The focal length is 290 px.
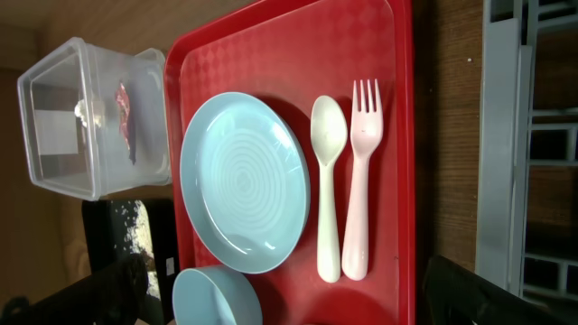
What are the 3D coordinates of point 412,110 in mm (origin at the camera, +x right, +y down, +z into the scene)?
(83, -34, 192)

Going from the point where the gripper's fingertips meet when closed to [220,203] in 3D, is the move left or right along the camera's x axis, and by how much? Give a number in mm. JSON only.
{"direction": "left", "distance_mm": 76}

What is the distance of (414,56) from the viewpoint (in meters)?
0.20

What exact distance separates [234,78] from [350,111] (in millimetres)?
141

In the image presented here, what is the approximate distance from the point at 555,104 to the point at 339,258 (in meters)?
0.18

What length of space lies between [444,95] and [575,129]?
0.224ft

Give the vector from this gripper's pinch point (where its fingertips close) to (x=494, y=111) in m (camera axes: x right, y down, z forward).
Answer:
(0.070, -0.052, 0.002)

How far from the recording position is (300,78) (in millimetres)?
258

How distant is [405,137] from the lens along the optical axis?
0.647 ft

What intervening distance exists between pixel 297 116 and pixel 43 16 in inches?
31.25

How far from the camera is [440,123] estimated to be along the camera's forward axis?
0.646 ft

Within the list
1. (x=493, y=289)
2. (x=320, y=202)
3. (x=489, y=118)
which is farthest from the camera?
(x=320, y=202)

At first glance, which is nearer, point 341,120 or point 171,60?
point 341,120

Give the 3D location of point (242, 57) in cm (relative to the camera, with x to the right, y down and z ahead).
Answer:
(-4.5, -10.7, 29.9)

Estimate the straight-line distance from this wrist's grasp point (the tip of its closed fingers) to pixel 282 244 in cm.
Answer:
19.3

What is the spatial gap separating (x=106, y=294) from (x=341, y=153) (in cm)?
19.3

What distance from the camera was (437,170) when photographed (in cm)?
20.0

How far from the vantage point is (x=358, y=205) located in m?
0.23

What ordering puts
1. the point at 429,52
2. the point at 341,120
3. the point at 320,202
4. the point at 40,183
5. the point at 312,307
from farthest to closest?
the point at 40,183, the point at 312,307, the point at 320,202, the point at 341,120, the point at 429,52

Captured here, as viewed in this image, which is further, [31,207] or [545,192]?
[31,207]

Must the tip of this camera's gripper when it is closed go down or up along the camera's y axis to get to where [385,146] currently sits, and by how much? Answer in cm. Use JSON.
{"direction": "up", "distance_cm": 4.6}

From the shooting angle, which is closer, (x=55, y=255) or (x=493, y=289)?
(x=493, y=289)

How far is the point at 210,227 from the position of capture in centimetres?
34.8

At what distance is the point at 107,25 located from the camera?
49.5 cm

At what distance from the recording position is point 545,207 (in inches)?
6.58

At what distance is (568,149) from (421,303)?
0.14 metres

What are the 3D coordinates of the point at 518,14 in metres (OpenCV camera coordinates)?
(0.074, -0.046, 0.092)
